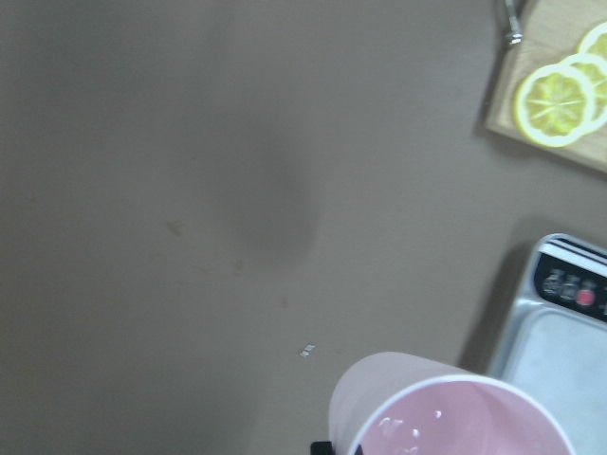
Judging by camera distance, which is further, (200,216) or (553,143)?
(553,143)

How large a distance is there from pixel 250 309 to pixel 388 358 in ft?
0.399

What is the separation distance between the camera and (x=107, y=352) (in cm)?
28.4

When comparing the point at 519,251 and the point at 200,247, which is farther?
the point at 519,251

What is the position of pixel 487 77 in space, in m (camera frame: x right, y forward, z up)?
(0.130, 0.312, 0.108)

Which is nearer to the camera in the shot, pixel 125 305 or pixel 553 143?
pixel 125 305

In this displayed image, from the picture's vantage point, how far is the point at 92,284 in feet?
0.918

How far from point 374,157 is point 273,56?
0.311 feet

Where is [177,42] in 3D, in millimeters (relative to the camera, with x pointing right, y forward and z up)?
(-80, 280, 119)

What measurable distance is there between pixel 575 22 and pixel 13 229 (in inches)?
15.58

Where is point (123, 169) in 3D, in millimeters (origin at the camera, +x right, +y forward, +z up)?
(-114, 279, 39)

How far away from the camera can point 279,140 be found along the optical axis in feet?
0.960

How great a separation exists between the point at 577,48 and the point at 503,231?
13.6 cm

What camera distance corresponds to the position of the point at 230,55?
285 mm

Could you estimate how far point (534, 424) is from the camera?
0.182 meters

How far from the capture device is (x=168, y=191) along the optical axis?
28.4 cm

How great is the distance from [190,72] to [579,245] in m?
0.294

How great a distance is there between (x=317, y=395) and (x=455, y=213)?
0.161 m

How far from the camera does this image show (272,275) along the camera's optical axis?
0.297m

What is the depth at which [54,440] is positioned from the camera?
11.09 inches

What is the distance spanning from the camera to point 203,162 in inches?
11.27
